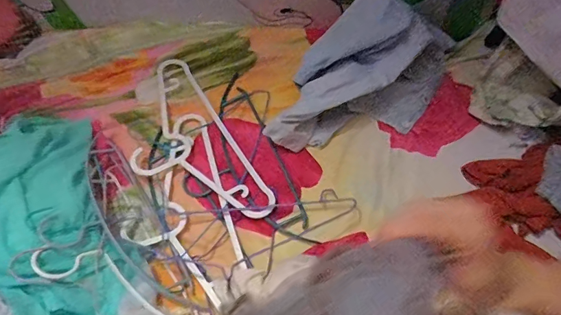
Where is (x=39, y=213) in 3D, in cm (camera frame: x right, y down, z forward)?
(-33.9, 8.0, 61.1)

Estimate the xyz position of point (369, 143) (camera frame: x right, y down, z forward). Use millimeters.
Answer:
(162, -26, 734)

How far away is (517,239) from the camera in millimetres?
616

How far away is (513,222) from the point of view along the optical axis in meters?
0.625

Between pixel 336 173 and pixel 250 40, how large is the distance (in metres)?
0.325

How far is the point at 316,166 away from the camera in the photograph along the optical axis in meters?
0.717

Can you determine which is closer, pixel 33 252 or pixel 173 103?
pixel 33 252

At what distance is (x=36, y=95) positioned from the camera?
838mm

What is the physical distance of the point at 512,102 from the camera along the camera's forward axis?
0.664 metres

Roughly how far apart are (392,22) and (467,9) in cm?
17.4

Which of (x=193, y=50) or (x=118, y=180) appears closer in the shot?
(x=118, y=180)

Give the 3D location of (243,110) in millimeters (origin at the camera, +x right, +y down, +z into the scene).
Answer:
(-69, -89, 787)

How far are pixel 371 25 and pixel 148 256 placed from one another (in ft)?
1.749

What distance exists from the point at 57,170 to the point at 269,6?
47.0 centimetres

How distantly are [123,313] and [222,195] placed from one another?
0.225 m

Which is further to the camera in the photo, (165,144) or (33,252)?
(165,144)

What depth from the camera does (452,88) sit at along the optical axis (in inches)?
28.55

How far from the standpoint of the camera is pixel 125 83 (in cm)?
82.8

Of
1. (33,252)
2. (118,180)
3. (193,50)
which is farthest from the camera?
(193,50)

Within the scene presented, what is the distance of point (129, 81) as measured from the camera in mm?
830

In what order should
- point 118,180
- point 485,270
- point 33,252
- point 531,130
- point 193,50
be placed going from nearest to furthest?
point 485,270, point 33,252, point 531,130, point 118,180, point 193,50

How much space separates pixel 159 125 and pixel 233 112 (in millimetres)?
139

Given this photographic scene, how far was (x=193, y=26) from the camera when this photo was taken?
0.822 metres
